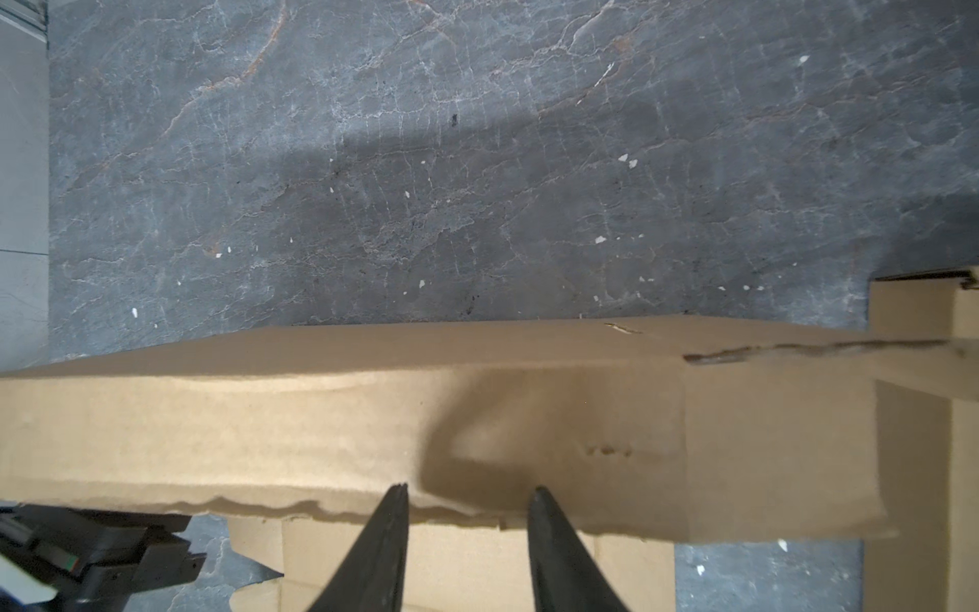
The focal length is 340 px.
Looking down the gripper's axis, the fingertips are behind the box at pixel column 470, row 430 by 12 millimeters.
